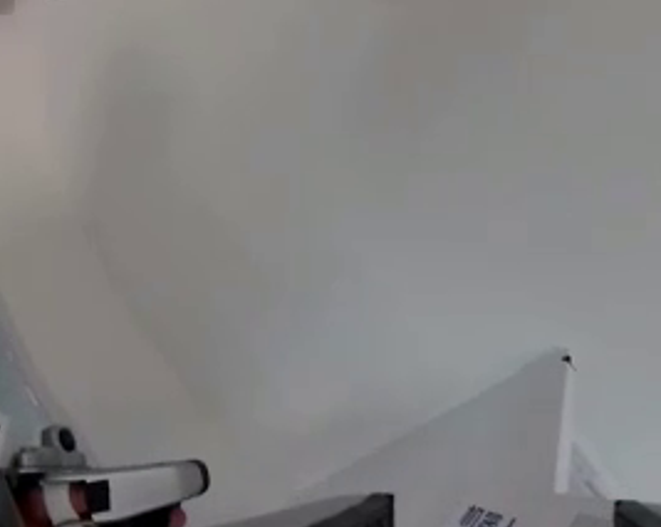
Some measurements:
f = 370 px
| closer one (point <657, 231>, point <439, 25>) | Point <657, 231> |
| point <290, 305> depth value | 0.615 metres |
| range delta point <179, 199> minus point <550, 236> | 0.333 metres |
| point <466, 402> camera range | 0.480 metres |
| point <238, 179> observed depth | 0.606 metres |
| spatial distance point <657, 231> to point <290, 305> | 0.521 metres |
| Euclidean distance point <466, 402> to point <179, 199> | 0.584 metres |
